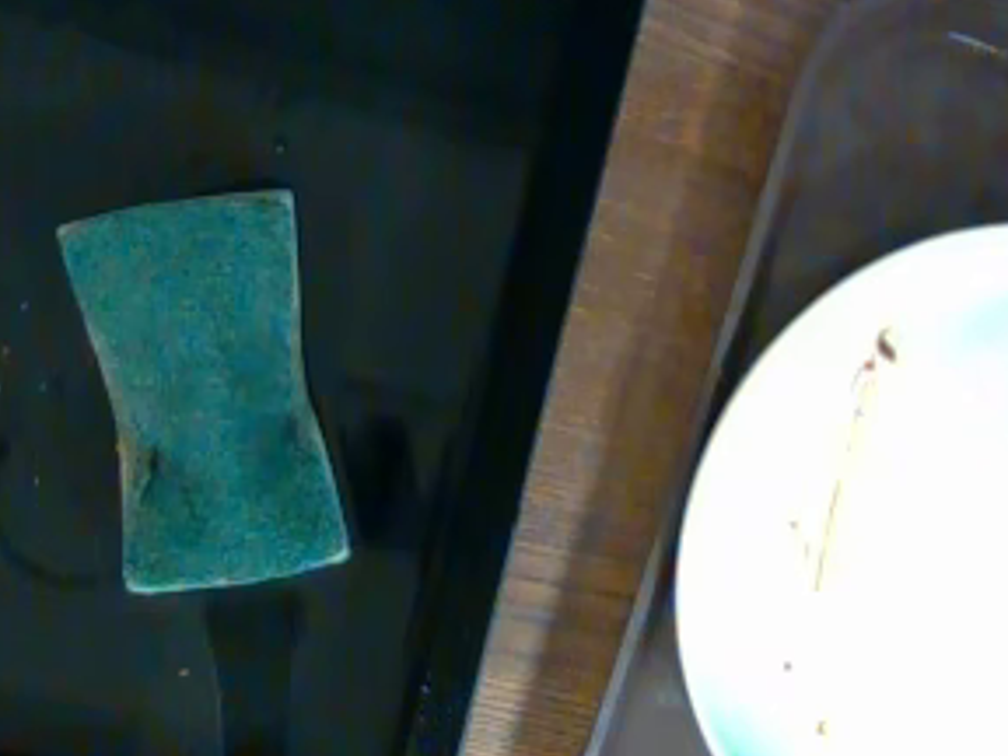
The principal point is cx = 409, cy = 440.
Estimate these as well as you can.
<question>Give the green sponge's coordinates in the camera frame, in centimeters, with axes x right, y down, z forward.</question>
<answer>-5.2, -4.0, 26.2</answer>
